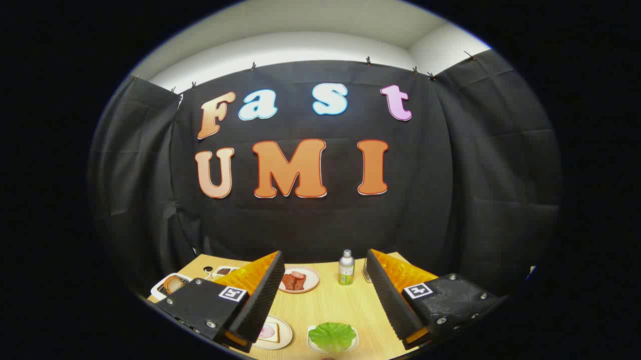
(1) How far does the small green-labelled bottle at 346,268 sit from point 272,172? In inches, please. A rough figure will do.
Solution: 24 inches
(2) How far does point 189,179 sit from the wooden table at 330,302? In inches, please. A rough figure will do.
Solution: 44 inches
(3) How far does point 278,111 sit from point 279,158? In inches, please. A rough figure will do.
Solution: 12 inches
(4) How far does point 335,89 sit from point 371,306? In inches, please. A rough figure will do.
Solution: 47 inches
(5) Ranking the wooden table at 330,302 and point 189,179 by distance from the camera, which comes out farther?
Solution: point 189,179
